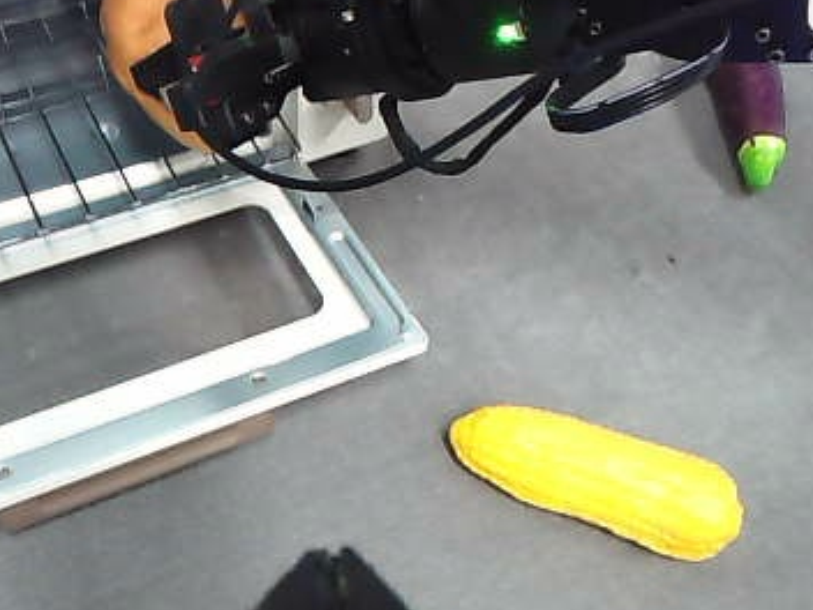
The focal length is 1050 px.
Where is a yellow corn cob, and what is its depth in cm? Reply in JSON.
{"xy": [664, 497], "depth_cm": 46.3}
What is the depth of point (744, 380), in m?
0.552
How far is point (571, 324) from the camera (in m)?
0.570
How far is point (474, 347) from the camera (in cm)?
55.9
